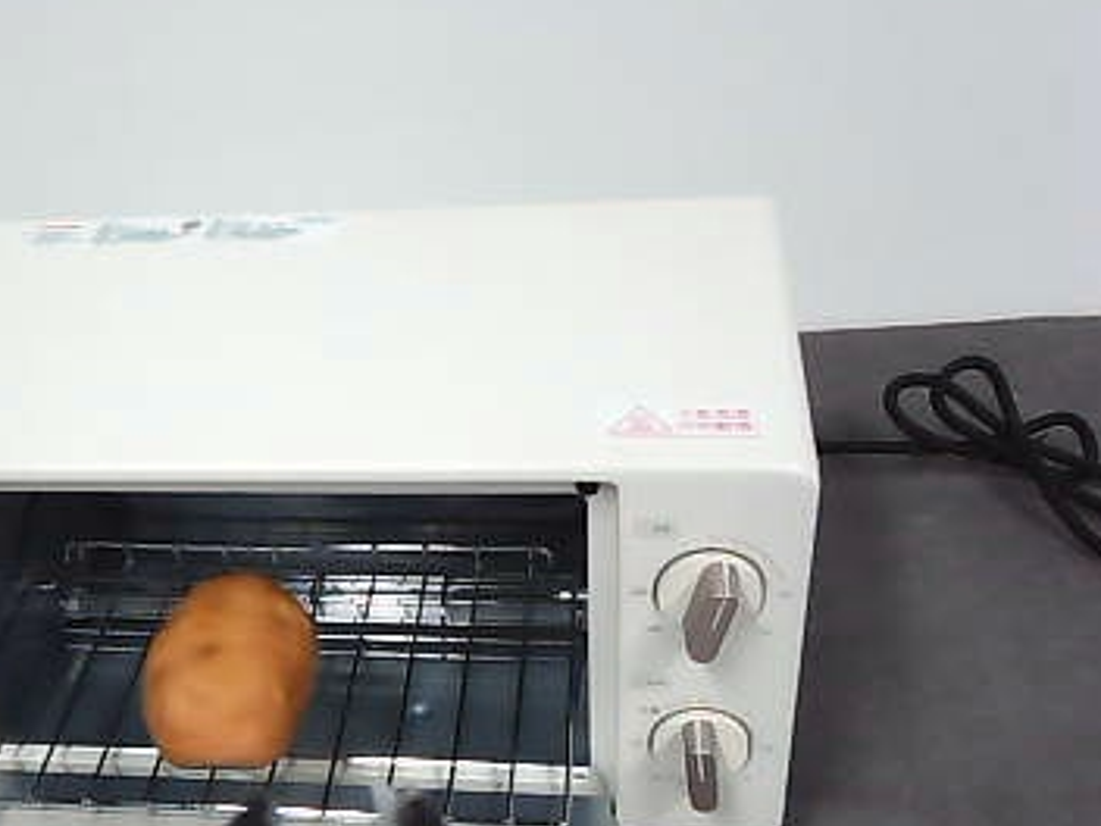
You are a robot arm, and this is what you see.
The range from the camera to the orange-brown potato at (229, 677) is twenty inches.
